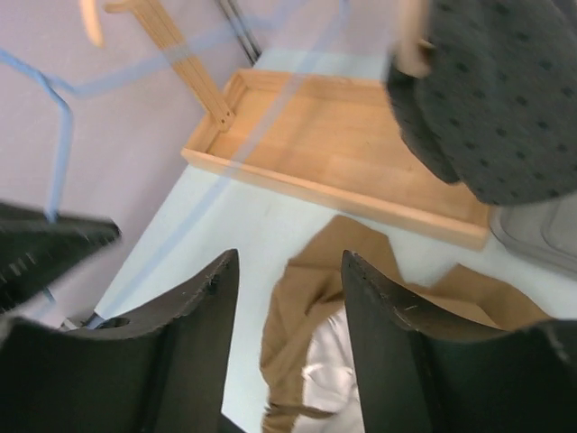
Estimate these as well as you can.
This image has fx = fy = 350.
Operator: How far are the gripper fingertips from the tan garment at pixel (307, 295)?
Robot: The tan garment at pixel (307, 295) sits 321 mm from the gripper's fingertips.
